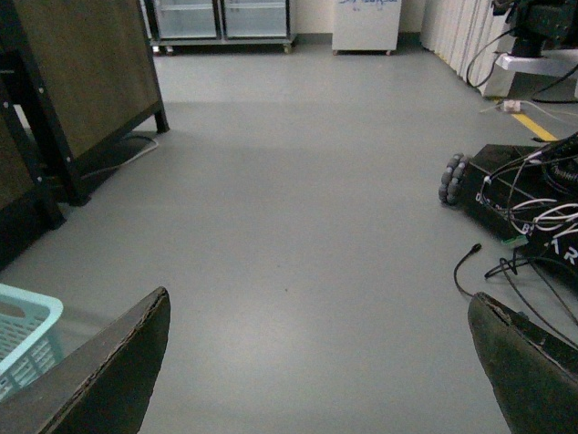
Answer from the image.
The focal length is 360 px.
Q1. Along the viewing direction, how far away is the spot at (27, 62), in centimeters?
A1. 96.6 centimeters, roughly.

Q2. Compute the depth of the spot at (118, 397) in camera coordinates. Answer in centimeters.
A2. The depth is 7.4 centimeters.

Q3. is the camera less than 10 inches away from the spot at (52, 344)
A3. No

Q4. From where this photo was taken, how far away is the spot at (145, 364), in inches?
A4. Roughly 3.3 inches.

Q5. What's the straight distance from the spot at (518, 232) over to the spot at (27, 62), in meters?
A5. Roughly 1.331 meters in a straight line.

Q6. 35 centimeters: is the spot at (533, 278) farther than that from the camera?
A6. Yes

